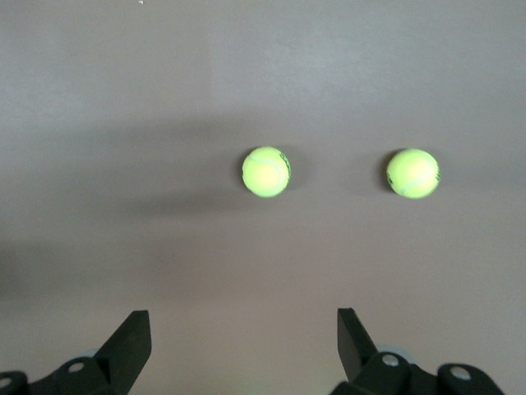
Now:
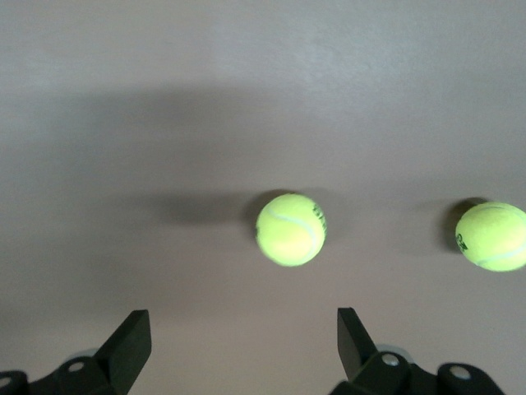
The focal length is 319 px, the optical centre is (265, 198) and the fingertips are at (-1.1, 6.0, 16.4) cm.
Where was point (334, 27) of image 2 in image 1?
[289, 31]
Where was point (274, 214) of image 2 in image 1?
[253, 158]
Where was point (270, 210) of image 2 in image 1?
[251, 156]
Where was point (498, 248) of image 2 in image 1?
[411, 178]
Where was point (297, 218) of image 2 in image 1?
[268, 159]
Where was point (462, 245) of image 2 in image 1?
[389, 181]
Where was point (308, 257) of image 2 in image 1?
[278, 188]
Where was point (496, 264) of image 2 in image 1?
[411, 191]
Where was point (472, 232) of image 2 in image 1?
[395, 170]
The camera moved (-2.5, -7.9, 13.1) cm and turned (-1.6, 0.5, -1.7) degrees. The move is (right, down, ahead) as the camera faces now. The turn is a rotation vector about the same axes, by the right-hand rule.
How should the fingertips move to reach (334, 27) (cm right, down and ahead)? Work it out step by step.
Match in image 1: (289, 31)
Lens distortion: small
Corrected for the turn = (289, 31) rotated by (1.6, -0.5, 1.7) degrees = (292, 20)
Parallax in x = 292 - 334 = -42 px
Pixels from centre = 292 - 265 = 27 px
Depth = (focal length * move right - pixels from centre * move ahead) / parallax = (319 * (-2.5) - 27 * 13.1) / (-42) = (-797.5 - 353.7) / (-42) = -1151.2 / (-42) = 27.4 cm
Right of the camera ≈ 6.1 cm
Down from the camera ≈ -14.8 cm
Offset = (right, down, depth) - fingertips = (6.1, -14.8, 27.4) - (-1.1, 6.0, 16.4) = (7.2, -20.8, 11.0) cm
Would closing now pinch that exact spot? no
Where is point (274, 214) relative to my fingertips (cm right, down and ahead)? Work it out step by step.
Match in image 1: (253, 158)
Lens distortion: small
Corrected for the turn = (253, 158) rotated by (1.6, -0.5, 1.7) degrees = (251, 149)
Parallax in y = 149 - 214 = -65 px
Pixels from centre = 149 - 198 = -49 px
Depth = (focal length * move down - pixels from centre * move ahead) / parallax = (319 * (-7.9) - (-49) * 13.1) / (-65) = (-2520.1 - (-641.9)) / (-65) = -1878.2 / (-65) = 28.9 cm
Right of the camera = (x - centre x) * depth / focal length = (274 - 265) * 28.9 / 319 = 0.8 cm
Down from the camera = (y - centre y) * depth / focal length = (214 - 198) * 28.9 / 319 = 1.4 cm
Offset = (right, down, depth) - fingertips = (0.8, 1.4, 28.9) - (-1.1, 6.0, 16.4) = (1.9, -4.6, 12.5) cm
Would closing now pinch that exact spot? no
